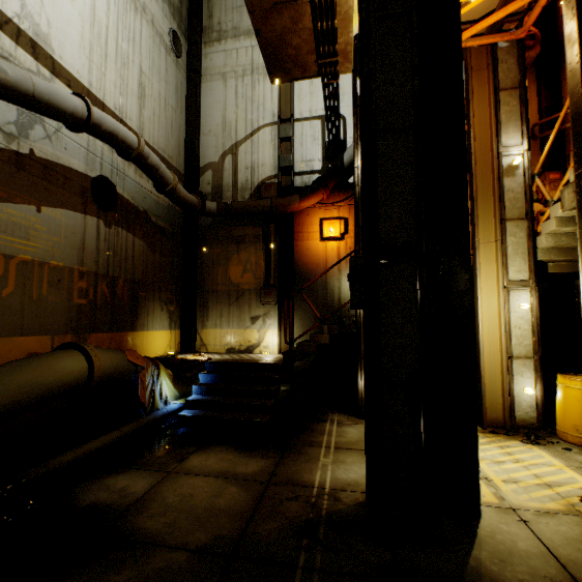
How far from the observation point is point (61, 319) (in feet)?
21.0

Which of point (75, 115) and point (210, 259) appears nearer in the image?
point (75, 115)

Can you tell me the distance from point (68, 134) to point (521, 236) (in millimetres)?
9859

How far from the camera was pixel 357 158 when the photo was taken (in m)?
8.19

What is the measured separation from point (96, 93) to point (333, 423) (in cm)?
925

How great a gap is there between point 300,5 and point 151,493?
8.54 meters

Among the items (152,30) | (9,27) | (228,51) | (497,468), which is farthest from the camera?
(228,51)

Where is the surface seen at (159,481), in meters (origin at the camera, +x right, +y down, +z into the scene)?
(-1.85, 2.67, 4.51)

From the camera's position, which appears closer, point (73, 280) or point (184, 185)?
point (73, 280)

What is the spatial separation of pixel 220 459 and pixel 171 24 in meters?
13.2

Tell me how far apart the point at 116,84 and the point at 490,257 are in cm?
983

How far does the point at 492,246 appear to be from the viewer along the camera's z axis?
750 cm

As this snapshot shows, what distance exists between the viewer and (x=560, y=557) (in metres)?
3.20

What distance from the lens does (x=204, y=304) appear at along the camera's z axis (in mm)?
11301

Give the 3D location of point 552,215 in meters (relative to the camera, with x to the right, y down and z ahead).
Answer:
(5.22, -1.49, 6.94)

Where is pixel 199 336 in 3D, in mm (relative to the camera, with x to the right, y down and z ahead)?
(-3178, 1563, 11222)

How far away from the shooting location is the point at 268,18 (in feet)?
21.7

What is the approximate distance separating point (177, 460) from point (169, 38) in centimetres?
1250

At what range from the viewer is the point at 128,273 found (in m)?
8.52

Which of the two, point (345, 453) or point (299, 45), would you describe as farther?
point (299, 45)

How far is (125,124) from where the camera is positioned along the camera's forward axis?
856 centimetres

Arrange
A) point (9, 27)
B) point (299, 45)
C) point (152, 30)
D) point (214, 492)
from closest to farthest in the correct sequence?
1. point (214, 492)
2. point (9, 27)
3. point (299, 45)
4. point (152, 30)

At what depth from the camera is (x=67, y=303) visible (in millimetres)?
6575
